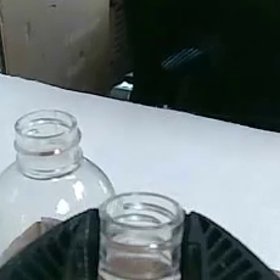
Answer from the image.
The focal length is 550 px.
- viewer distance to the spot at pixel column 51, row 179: 19.6 cm
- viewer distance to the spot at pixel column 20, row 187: 20.1 cm
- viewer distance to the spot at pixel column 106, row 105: 58.1 cm
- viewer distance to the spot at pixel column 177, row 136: 52.1 cm
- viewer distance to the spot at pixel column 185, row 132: 53.3 cm
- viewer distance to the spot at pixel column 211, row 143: 51.6 cm
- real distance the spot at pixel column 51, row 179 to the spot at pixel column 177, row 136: 33.2 cm
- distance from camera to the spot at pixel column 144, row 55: 65.8 cm
